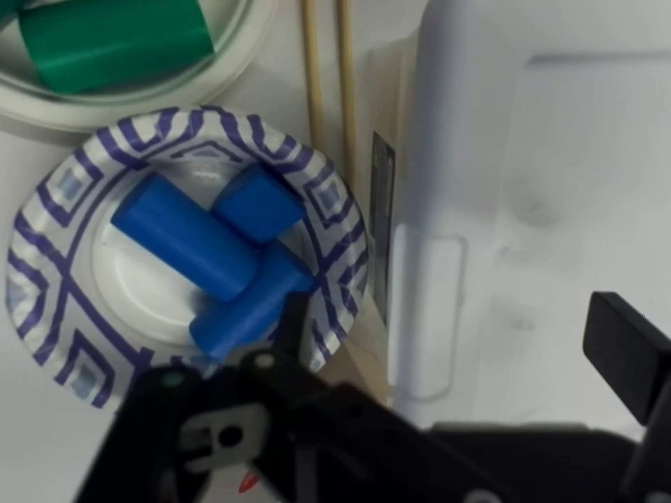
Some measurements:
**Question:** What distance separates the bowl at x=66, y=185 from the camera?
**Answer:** about 189 mm

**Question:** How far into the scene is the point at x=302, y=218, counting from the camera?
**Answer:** about 250 mm

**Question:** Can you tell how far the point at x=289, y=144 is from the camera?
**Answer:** about 205 mm

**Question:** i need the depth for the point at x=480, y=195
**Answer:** about 146 mm

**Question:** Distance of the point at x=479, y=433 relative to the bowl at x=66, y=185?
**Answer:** about 167 mm

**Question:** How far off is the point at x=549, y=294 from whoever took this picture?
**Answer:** about 175 mm

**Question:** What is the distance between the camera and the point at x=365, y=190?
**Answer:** about 260 mm

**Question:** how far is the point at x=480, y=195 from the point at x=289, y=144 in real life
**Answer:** about 88 mm

